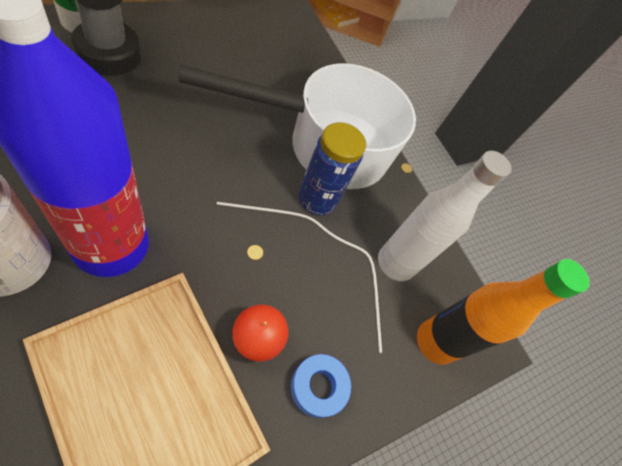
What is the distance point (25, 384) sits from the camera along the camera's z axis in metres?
0.410

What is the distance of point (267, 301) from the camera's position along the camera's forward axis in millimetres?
512

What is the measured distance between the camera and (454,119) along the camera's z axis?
1.892 metres

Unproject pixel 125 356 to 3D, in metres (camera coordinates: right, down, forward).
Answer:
(-0.202, 0.134, 0.441)

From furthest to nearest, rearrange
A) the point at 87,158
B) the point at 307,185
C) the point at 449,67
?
the point at 449,67, the point at 307,185, the point at 87,158

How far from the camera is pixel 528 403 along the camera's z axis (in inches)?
57.41

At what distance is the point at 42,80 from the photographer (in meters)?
0.260

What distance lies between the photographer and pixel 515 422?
141.2 centimetres

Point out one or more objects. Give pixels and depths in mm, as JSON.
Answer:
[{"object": "tray", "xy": [143, 385], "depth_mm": 432}, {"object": "coin", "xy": [255, 252], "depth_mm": 538}, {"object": "bottle", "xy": [68, 144], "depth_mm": 286}]

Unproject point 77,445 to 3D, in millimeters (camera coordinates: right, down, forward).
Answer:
(-227, 207, 394)

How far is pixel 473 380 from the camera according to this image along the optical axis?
527mm

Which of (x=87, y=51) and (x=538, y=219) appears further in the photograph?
(x=538, y=219)

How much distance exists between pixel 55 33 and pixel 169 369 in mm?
561

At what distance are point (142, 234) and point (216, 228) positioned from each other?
0.103 m

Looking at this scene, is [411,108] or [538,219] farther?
[538,219]

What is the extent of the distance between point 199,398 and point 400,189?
0.425 m

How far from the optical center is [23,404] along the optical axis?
40.2cm

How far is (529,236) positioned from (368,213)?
60.53 inches
